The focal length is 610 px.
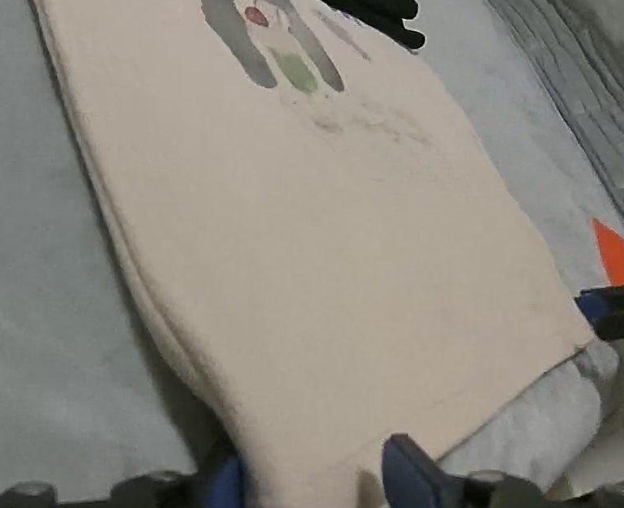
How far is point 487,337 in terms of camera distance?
0.947 ft

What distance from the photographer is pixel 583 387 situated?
0.390 m

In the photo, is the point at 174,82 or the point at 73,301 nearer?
the point at 73,301

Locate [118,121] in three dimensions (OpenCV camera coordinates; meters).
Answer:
(-0.060, -0.042, 0.180)

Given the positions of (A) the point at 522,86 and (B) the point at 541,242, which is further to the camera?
(A) the point at 522,86

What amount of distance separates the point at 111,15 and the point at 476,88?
1.614 feet

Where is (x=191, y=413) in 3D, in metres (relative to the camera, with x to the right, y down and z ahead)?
(-0.031, 0.041, 0.151)

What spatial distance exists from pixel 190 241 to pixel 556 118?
839 mm

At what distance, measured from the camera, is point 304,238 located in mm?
220

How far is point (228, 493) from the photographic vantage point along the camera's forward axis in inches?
4.66

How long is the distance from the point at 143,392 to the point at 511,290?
26.3 cm

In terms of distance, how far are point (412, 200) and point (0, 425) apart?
24.3cm

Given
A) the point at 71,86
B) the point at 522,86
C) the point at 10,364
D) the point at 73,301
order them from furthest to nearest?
1. the point at 522,86
2. the point at 71,86
3. the point at 73,301
4. the point at 10,364

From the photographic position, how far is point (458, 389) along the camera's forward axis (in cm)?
23.9

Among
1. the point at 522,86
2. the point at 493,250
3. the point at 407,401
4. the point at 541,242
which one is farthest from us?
the point at 522,86

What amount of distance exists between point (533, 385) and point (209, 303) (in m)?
0.221

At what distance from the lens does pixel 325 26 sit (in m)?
0.370

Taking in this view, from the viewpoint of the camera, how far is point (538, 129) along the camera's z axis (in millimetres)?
755

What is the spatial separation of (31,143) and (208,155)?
0.216 ft

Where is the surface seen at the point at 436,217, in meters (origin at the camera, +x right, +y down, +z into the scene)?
(0.068, -0.021, 0.325)

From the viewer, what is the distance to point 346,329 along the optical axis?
0.207 m

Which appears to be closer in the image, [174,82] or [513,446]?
[174,82]

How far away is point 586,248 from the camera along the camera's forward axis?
1.967 feet
